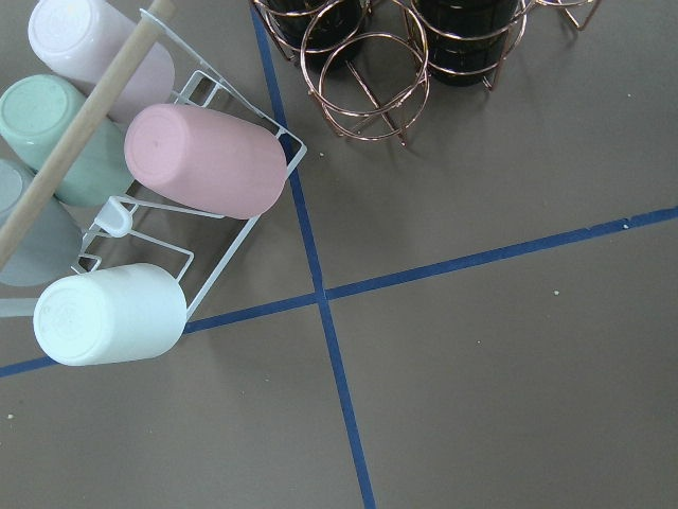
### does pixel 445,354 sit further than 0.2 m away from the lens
Yes

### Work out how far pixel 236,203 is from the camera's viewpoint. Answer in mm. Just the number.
356

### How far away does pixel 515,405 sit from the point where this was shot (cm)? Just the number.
41.4

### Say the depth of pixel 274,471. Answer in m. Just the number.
0.448

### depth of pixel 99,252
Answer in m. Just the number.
0.486

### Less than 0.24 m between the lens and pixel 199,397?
No

